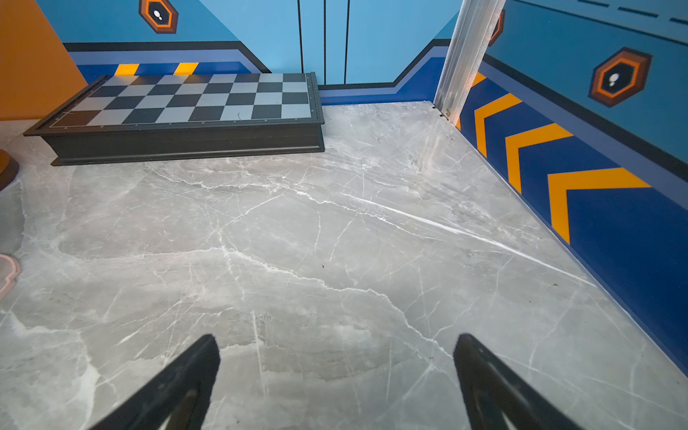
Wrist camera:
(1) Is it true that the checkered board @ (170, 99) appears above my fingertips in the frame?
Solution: Yes.
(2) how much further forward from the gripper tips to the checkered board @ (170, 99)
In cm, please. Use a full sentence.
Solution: The gripper's remaining advance to be level with the checkered board is 27.6 cm.
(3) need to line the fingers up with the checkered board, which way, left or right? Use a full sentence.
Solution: Aligning the TCP with the checkered board requires a shift to the left.
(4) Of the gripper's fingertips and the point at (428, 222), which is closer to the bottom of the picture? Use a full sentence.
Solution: The gripper's fingertips are closer to the bottom edge than the point at (428, 222).
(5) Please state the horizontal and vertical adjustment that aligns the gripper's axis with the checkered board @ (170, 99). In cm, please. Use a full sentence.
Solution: It's 21.9 cm to the left and 6.8 cm up in the gripper's frame.
